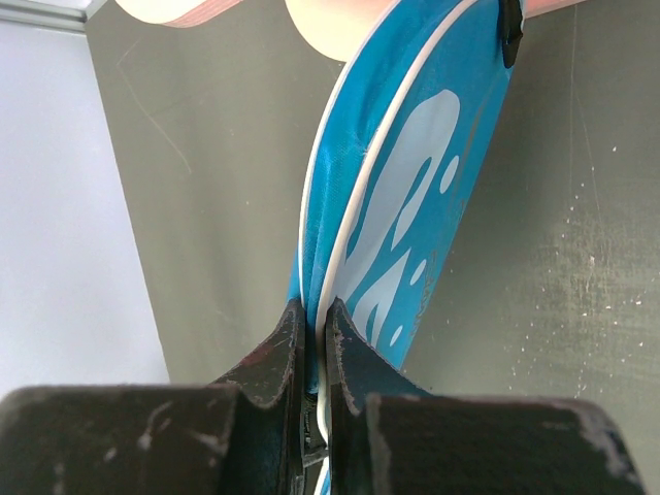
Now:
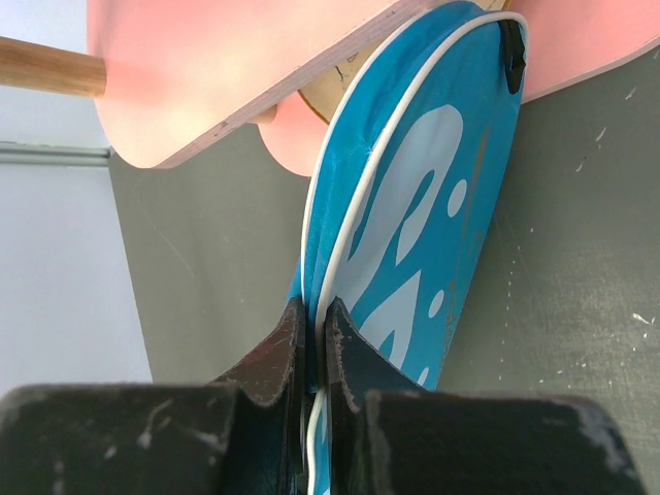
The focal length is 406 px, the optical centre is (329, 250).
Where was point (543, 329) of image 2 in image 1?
[601, 261]
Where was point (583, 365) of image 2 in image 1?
[637, 303]
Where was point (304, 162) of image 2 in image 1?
[336, 41]
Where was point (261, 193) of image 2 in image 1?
[278, 79]
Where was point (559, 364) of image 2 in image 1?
[609, 299]
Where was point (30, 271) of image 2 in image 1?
[2, 152]
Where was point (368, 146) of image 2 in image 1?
moved
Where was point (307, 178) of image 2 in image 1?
[338, 65]
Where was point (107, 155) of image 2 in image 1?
[83, 18]
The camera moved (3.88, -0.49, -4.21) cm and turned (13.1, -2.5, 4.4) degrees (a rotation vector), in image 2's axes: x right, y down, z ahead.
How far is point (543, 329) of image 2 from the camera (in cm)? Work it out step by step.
In image 1: (601, 261)
Lens distortion: small
Corrected for the turn = (601, 261) rotated by (-13.1, 2.5, -4.4) degrees = (639, 335)
Parallax in x = 639 − 543 = 96 px
Pixels from centre = 639 − 329 = 310 px
Depth = (focal length × move right − pixels from centre × move ahead) ÷ parallax = (406 × 3.88 − 310 × (-4.21)) ÷ 96 = (1575.28 − (-1305.1)) ÷ 96 = 2880.38 ÷ 96 = 30.0 cm
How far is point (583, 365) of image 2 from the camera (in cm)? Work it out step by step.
In image 1: (637, 303)
Lens distortion: small
Corrected for the turn = (637, 303) rotated by (-13.1, 2.5, -4.4) degrees = (691, 378)
Parallax in x = 691 − 583 = 108 px
Pixels from centre = 691 − 329 = 362 px
Depth = (focal length × move right − pixels from centre × move ahead) ÷ parallax = (406 × 3.88 − 362 × (-4.21)) ÷ 108 = (1575.28 − (-1524.02)) ÷ 108 = 3099.3 ÷ 108 = 28.7 cm
